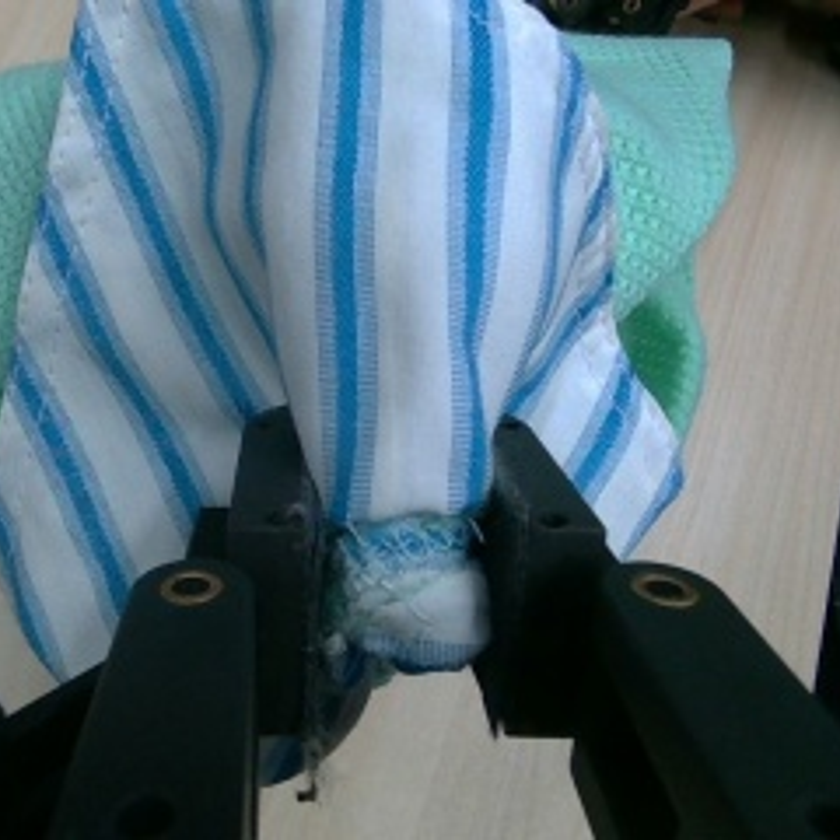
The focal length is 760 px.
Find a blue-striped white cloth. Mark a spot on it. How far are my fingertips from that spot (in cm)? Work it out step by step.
Where the fingertips would meet: pixel (380, 470), depth ≈ 11.4 cm
Blue-striped white cloth: pixel (323, 246), depth ≈ 8.3 cm
Ahead = object depth - fingertip depth = 8.3 - 11.4 = -3.1 cm
Right of the fingertips ≈ -0.9 cm
Down from the fingertips ≈ -2.6 cm
Total distance = sqrt(ahead^2 + right^2 + down^2) = sqrt((-3.1)^2 + (-0.9)^2 + (-2.6)^2) = 4.1 cm
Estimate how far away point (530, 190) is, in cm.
8.6
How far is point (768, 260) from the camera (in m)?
0.29
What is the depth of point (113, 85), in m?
0.10
